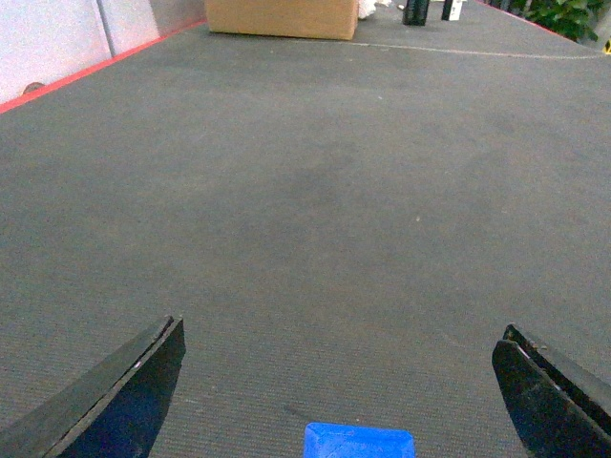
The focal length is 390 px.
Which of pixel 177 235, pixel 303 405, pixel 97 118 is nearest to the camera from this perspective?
pixel 303 405

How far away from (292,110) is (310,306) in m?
0.468

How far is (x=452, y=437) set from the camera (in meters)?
0.232

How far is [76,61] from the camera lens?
2.795 feet

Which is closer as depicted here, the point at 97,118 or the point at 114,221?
the point at 114,221

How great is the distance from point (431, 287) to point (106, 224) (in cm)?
32.5

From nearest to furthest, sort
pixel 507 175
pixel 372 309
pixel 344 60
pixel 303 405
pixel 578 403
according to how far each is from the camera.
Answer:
pixel 578 403 < pixel 303 405 < pixel 372 309 < pixel 507 175 < pixel 344 60

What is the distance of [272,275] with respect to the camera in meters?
0.338

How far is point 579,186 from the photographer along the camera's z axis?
1.599 feet

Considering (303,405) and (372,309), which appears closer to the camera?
(303,405)

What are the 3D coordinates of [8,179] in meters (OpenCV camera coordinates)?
(-0.370, -0.075, 0.463)

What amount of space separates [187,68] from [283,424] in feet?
2.877

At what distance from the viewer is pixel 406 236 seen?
15.32 inches

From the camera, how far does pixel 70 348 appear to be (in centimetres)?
27.5

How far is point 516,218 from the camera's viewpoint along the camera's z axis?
421mm

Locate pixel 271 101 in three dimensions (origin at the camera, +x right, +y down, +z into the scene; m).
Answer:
(-0.078, -0.261, 0.715)

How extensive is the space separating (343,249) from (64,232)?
0.912ft

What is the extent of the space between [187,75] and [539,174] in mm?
720

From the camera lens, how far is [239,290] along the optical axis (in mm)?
323

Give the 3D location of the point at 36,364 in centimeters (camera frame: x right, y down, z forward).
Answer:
(-19.1, 8.5, 26.5)

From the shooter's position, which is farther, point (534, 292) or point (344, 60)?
point (344, 60)

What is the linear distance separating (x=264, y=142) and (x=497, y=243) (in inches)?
13.58

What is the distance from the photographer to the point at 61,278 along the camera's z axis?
331 mm
